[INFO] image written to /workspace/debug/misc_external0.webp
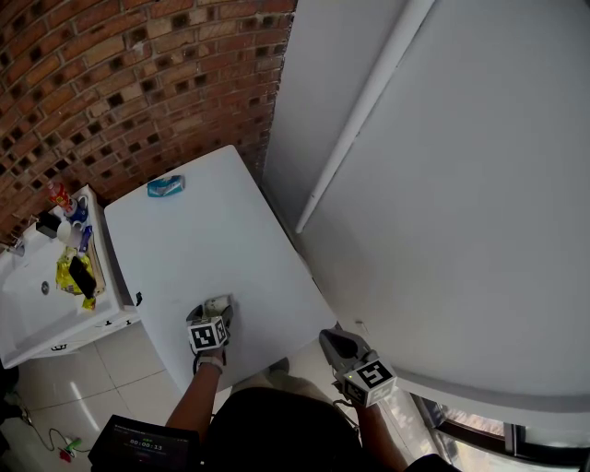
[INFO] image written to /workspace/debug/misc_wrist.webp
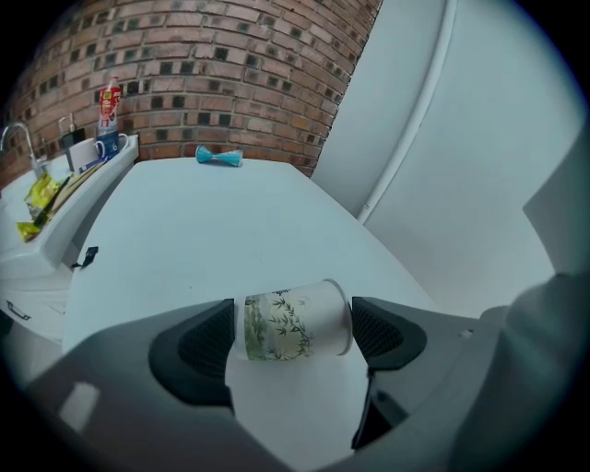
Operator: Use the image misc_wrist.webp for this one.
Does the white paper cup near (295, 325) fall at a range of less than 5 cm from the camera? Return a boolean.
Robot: false
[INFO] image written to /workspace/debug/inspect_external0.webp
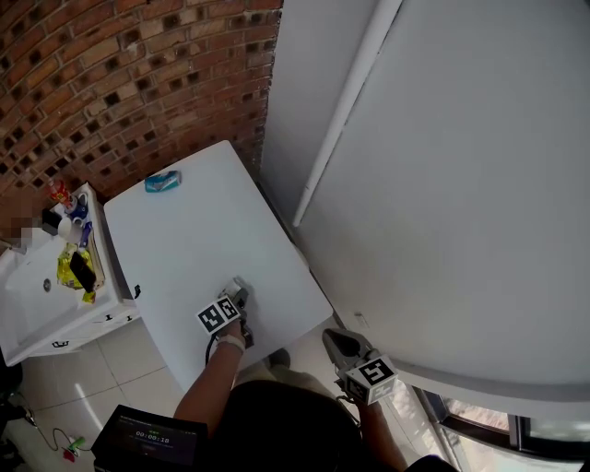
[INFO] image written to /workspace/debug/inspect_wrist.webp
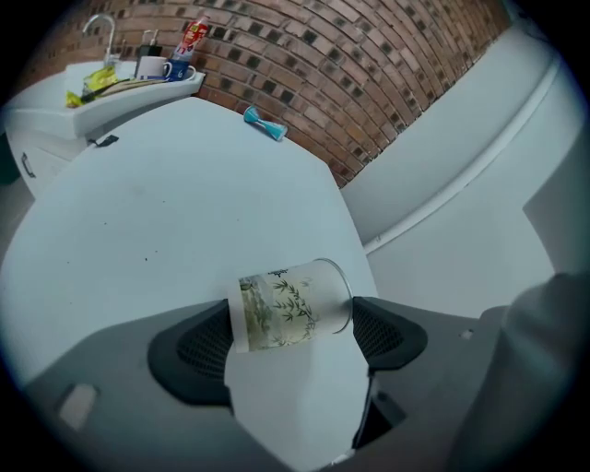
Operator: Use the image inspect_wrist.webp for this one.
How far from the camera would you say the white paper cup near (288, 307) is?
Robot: 7.3 cm
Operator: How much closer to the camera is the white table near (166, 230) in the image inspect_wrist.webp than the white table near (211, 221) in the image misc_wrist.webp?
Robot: 10.1 cm
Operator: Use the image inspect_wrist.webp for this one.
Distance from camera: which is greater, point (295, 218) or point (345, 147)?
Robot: point (345, 147)
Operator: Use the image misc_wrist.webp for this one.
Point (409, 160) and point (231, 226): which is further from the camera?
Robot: point (409, 160)
